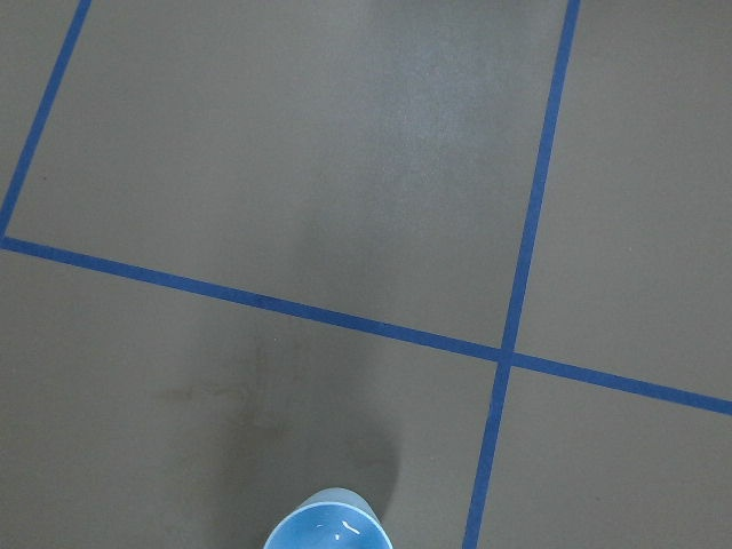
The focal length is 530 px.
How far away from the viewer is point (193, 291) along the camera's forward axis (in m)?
0.40

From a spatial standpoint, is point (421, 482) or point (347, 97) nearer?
point (421, 482)

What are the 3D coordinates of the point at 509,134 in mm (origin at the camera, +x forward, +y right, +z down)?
(415, 113, -109)

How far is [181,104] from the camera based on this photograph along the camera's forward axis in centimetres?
41.9

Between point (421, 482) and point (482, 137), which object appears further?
point (482, 137)

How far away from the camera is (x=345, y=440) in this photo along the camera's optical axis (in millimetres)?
380

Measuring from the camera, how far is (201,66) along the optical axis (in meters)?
0.42

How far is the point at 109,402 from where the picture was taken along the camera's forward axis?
38.3 centimetres

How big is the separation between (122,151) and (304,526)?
12.30 inches

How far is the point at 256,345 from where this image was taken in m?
0.39

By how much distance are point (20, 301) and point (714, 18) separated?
0.59m

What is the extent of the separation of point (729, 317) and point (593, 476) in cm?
15.8

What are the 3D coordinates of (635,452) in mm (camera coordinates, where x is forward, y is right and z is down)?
(379, 194, 129)

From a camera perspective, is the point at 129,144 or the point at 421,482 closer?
the point at 421,482

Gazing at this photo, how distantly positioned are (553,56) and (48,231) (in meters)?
0.42

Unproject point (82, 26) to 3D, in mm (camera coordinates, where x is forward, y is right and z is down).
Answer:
(431, -232, -201)

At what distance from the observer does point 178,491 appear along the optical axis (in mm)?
374

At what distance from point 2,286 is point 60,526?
7.10 inches

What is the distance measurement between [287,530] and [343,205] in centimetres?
23.0

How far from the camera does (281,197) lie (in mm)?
407

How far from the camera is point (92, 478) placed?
14.75 inches
